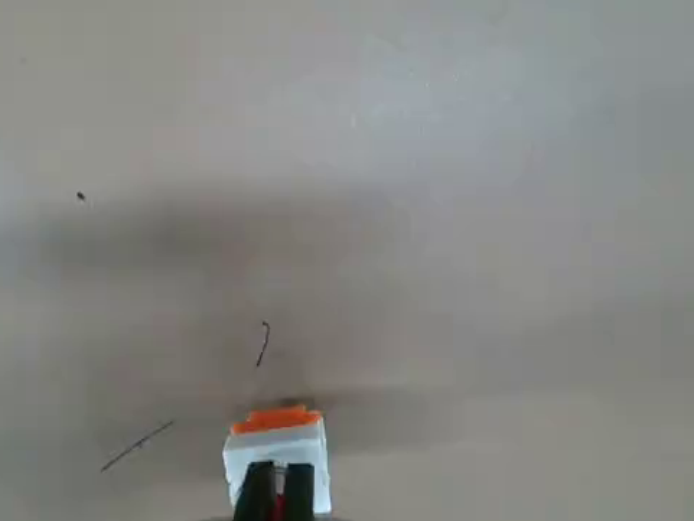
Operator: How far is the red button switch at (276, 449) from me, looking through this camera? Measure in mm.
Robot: 198 mm
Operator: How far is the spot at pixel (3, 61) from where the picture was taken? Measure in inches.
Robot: 8.5 in
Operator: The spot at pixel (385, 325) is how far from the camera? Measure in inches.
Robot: 9.5 in
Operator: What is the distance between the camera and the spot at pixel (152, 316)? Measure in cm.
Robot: 23.4 cm
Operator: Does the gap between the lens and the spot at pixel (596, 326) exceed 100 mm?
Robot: yes
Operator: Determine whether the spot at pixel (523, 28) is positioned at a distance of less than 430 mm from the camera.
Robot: yes
